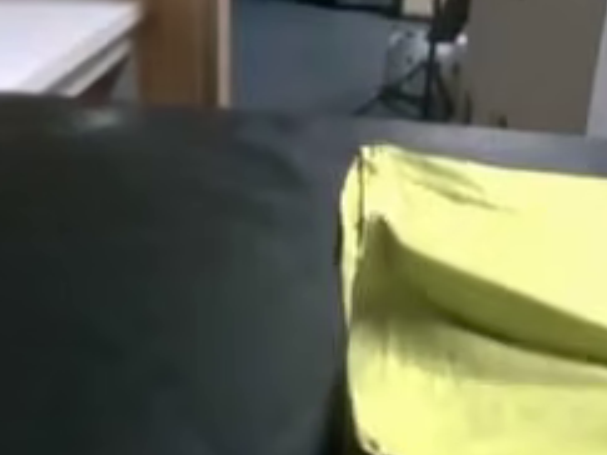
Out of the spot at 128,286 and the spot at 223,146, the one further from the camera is the spot at 223,146.
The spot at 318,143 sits 53.2 cm from the camera.
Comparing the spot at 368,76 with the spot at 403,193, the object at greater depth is the spot at 368,76.
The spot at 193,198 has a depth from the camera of 43.9 cm.
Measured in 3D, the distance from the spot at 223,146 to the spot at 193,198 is 9.3 cm.
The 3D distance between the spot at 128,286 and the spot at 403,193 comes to 17.3 cm.
